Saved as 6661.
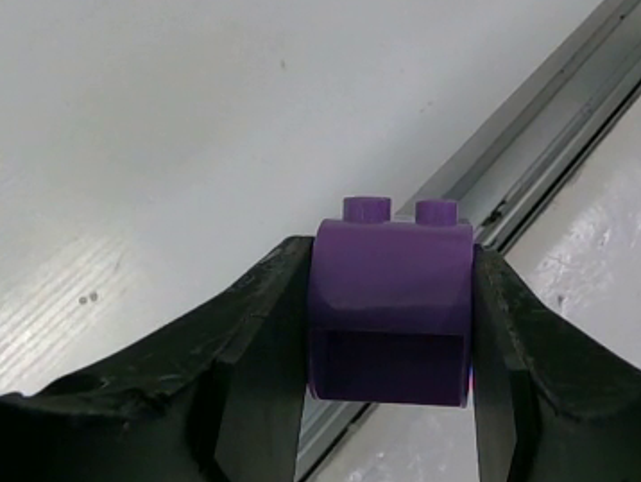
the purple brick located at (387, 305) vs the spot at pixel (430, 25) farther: the spot at pixel (430, 25)
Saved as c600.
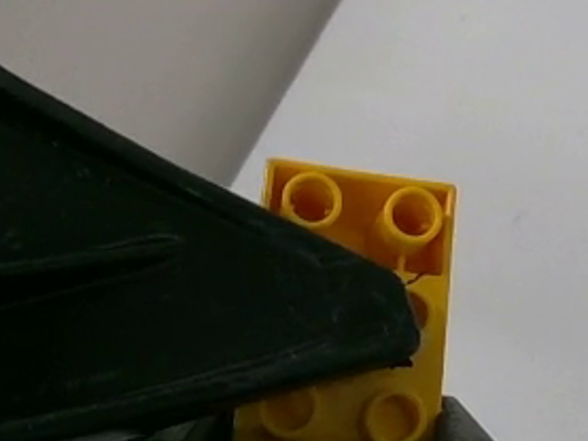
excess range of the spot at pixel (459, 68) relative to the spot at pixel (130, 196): 45.0 cm
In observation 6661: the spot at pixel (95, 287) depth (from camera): 38.0 cm
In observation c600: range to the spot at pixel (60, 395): 10.8 cm
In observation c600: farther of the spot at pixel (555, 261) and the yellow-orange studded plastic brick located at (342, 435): the spot at pixel (555, 261)
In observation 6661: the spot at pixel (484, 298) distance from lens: 11.3 cm
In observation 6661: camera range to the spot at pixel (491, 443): 9.6 cm
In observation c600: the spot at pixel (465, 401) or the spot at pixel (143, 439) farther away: the spot at pixel (465, 401)
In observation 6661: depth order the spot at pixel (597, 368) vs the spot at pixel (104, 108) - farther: the spot at pixel (104, 108)
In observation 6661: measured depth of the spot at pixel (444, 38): 43.5 cm
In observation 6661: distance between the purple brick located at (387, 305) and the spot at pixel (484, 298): 2.6 cm
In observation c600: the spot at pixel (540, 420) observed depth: 38.2 cm
